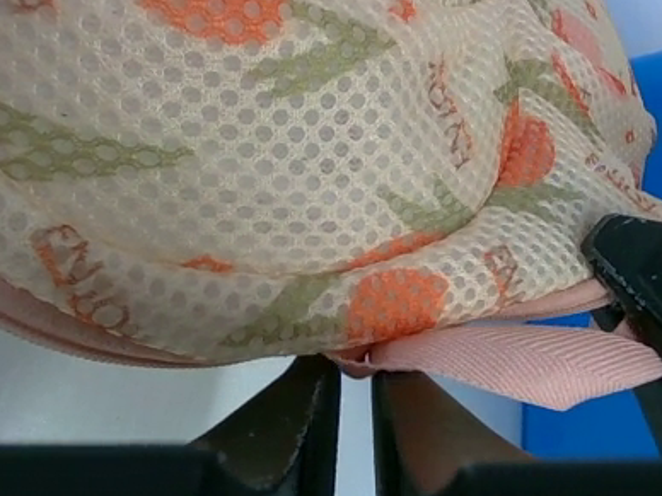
Can you tell if the bag at (229, 92) is closer to the camera than the spot at (415, 469)? Answer in JSON. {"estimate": false}
What distance is the spot at (592, 77) from the camera at, in centimeters? Answer in JSON. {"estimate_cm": 16.4}
the depth at the spot at (377, 215), in centimeters? Answer in JSON. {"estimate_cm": 10.6}
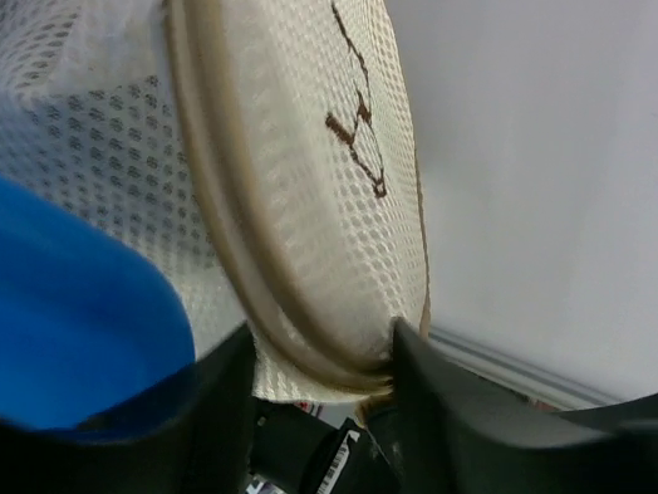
Can you tell if the bag at (291, 148) is closer to the camera than the spot at (548, 386)? Answer in JSON. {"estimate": true}
What distance is the spot at (485, 91) from the camera at, in centimeters? Answer in JSON. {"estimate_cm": 43.7}
the depth at the spot at (479, 72), in centimeters? Answer in JSON. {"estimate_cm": 42.9}
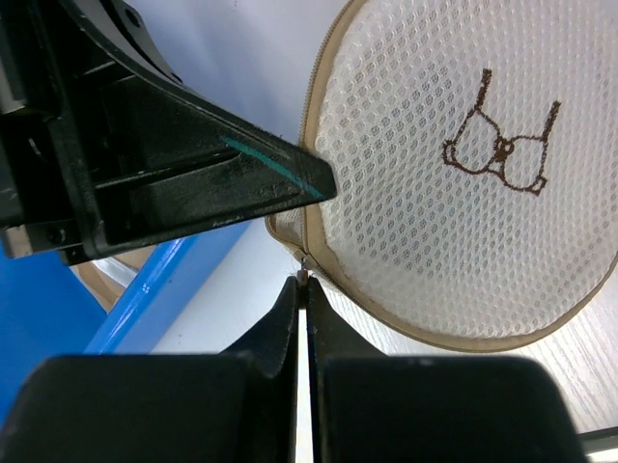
Can you tell if the spot at (296, 94) is closer to the camera than the spot at (432, 99)? Answer in JSON. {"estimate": false}
What distance is the spot at (353, 122) from the camera at, in centimeters? Answer in JSON. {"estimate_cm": 13.6}
the depth at the spot at (142, 41), in centimeters? Answer in JSON. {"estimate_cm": 13.9}
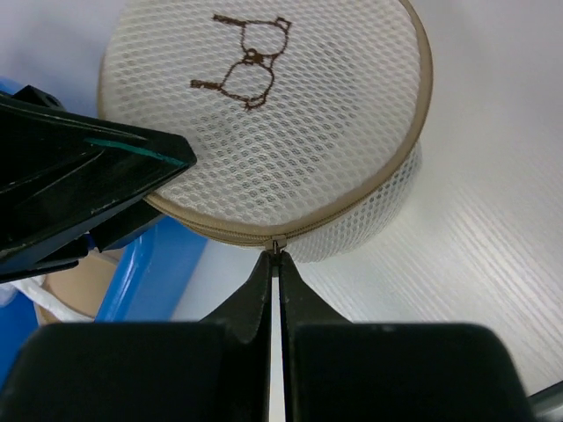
Can you tell if the laundry bag at (264, 132) is closer to the camera than the spot at (301, 308)? Answer in JSON. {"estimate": false}
What distance is the spot at (381, 34) from the camera at, in centimeters? Answer in JSON. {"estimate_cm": 16.8}
the depth at the spot at (307, 27), in centimeters? Answer in JSON. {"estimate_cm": 17.0}
